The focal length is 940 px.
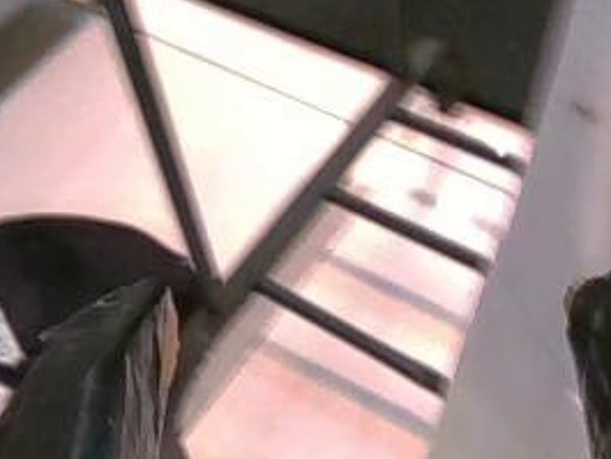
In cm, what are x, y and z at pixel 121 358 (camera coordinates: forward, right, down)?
(8.6, -1.7, 1.2)

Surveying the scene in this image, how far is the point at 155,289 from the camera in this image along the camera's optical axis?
0.100 metres

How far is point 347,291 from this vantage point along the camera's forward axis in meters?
0.884

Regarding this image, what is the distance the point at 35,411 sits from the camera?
79 millimetres

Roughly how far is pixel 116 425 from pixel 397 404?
29.65 inches

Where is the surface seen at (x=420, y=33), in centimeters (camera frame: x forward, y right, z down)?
(85.2, 10.6, -18.1)

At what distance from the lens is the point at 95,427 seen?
0.250 ft

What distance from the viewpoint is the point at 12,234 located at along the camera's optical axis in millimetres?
926

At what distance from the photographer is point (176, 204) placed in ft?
2.040

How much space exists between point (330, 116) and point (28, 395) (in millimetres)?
934

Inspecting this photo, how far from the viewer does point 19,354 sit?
844 mm

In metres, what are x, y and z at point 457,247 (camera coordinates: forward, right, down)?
(0.770, 0.125, 0.015)

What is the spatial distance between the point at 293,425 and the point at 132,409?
745 millimetres

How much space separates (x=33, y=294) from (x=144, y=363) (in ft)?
2.706

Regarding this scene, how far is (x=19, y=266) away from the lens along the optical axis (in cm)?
89.6

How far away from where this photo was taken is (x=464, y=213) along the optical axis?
3.004ft
